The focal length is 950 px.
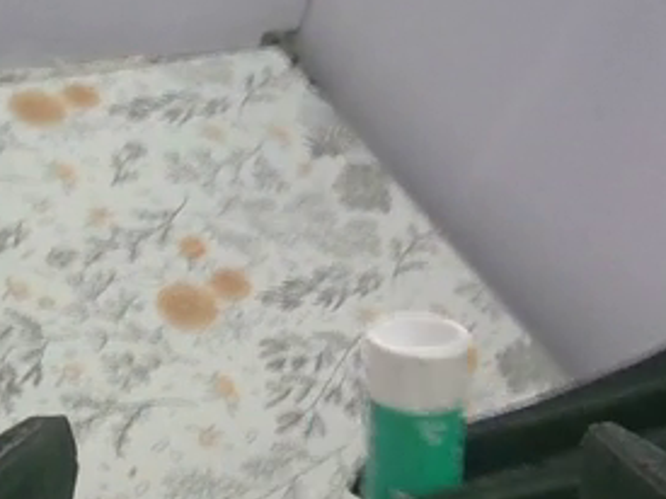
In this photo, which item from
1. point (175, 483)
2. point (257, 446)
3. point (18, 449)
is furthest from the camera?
point (257, 446)

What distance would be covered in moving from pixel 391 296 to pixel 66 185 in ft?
0.809

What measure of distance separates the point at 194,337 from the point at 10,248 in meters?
0.131

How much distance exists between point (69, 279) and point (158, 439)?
0.421ft

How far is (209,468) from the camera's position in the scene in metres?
0.551

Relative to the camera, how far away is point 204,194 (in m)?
0.712

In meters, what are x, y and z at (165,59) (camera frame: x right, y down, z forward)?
(-0.140, -0.157, 0.809)

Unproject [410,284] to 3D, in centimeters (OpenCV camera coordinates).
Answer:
(5.9, 2.8, 72.9)

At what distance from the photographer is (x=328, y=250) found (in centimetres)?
72.1

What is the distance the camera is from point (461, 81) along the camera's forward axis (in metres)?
0.783

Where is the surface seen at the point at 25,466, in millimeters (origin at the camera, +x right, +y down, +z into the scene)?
(-41, 29, 125)

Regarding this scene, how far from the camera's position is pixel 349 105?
0.883 meters

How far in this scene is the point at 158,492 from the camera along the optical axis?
527mm

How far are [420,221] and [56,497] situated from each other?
66.0 centimetres

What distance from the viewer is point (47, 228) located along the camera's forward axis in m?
0.633

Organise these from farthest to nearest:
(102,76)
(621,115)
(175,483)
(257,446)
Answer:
(102,76), (621,115), (257,446), (175,483)

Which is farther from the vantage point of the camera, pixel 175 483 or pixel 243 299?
pixel 243 299

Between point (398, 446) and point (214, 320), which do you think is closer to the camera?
point (398, 446)

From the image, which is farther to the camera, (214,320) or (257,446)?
(214,320)

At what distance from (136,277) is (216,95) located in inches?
8.88

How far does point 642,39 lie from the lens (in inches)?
26.01

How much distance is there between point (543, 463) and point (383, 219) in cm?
59.7

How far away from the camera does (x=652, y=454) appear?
124mm
